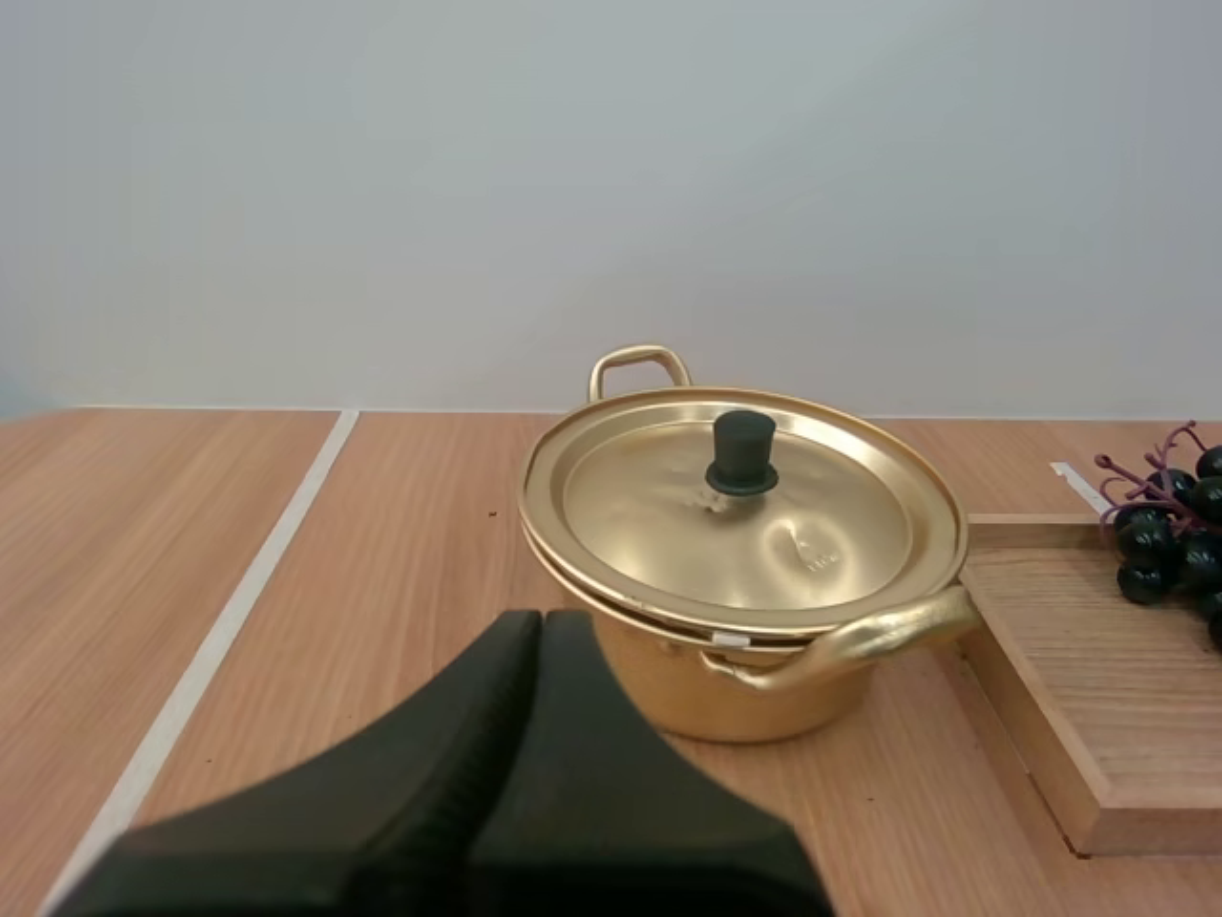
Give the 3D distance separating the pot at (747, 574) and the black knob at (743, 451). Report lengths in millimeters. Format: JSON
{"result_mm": 48}
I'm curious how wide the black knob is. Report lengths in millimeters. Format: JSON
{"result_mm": 21}
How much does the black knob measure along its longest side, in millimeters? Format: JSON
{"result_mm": 33}
